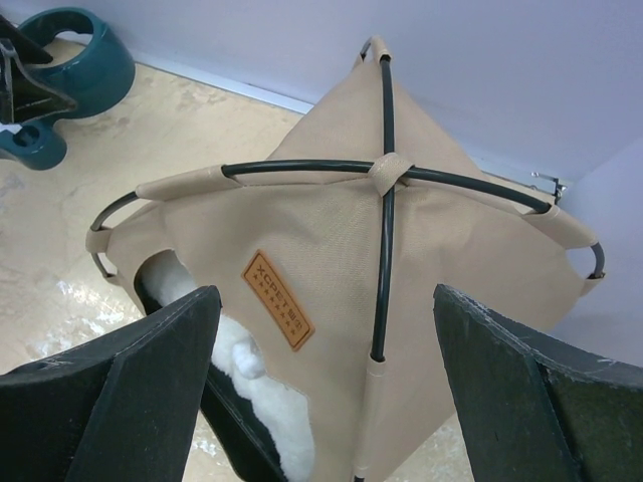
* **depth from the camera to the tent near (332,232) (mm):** 225
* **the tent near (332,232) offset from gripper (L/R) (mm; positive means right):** +3
